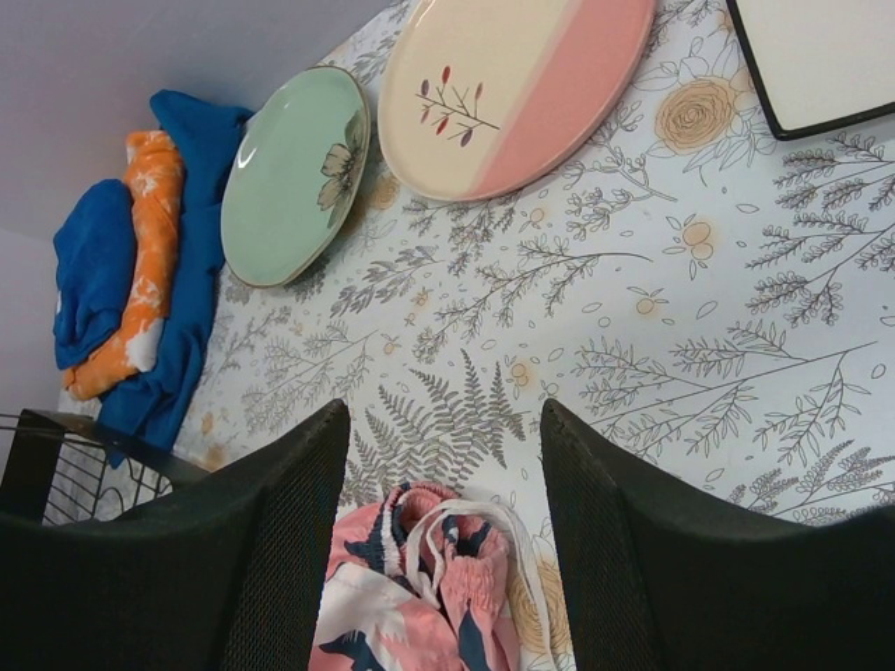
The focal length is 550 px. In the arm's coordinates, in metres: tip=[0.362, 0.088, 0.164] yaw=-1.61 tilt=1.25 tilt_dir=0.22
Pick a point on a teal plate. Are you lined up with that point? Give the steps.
Teal plate: pixel (294, 182)
Where the gripper would land if lowered straight down: (640, 452)
Error right in the image: about -0.276 m
Error up in the image: about 0.246 m
Image right, in the arm's axes = (cos(yaw), sin(yaw)) = (cos(-1.61), sin(-1.61)) = (-0.039, -0.999)
Image up, in the arm's axes = (-sin(yaw), cos(yaw)) = (0.999, -0.039)
Move = error right * image right + error up * image up = -0.276 * (-0.039, -0.999) + 0.246 * (0.999, -0.039) = (0.257, 0.266) m
Target = tip + move = (0.362, 0.088) + (0.257, 0.266) = (0.619, 0.354) m
Distance to move = sqrt(0.257^2 + 0.266^2) = 0.370 m
Lined up (within 0.02 m)? 0.370 >= 0.02, so no
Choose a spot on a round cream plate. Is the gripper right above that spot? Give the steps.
Round cream plate: pixel (498, 87)
Where the gripper would land if lowered straight down: (640, 452)
Error right in the image: about -0.065 m
Error up in the image: about 0.237 m
Image right, in the arm's axes = (cos(yaw), sin(yaw)) = (cos(-1.61), sin(-1.61)) = (-0.039, -0.999)
Image up, in the arm's axes = (-sin(yaw), cos(yaw)) = (0.999, -0.039)
Move = error right * image right + error up * image up = -0.065 * (-0.039, -0.999) + 0.237 * (0.999, -0.039) = (0.239, 0.056) m
Target = tip + move = (0.362, 0.088) + (0.239, 0.056) = (0.601, 0.144) m
Distance to move = sqrt(0.239^2 + 0.056^2) = 0.245 m
Lined up (within 0.02 m)? 0.245 >= 0.02, so no
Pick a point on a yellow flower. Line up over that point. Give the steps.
Yellow flower: pixel (694, 118)
Where the gripper would land if lowered straight down: (640, 452)
Error right in the image: about 0.046 m
Error up in the image: about 0.166 m
Image right, in the arm's axes = (cos(yaw), sin(yaw)) = (cos(-1.61), sin(-1.61)) = (-0.039, -0.999)
Image up, in the arm's axes = (-sin(yaw), cos(yaw)) = (0.999, -0.039)
Move = error right * image right + error up * image up = 0.046 * (-0.039, -0.999) + 0.166 * (0.999, -0.039) = (0.164, -0.052) m
Target = tip + move = (0.362, 0.088) + (0.164, -0.052) = (0.526, 0.036) m
Distance to move = sqrt(0.164^2 + (-0.052)^2) = 0.172 m
Lined up before the move (within 0.02 m)? 0.172 >= 0.02, so no
